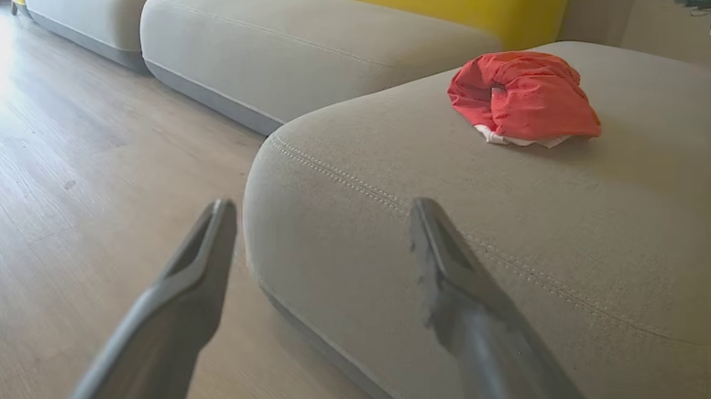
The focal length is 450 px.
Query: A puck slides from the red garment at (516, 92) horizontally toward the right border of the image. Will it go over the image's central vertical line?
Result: no
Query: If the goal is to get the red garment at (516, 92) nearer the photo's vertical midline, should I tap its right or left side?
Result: right
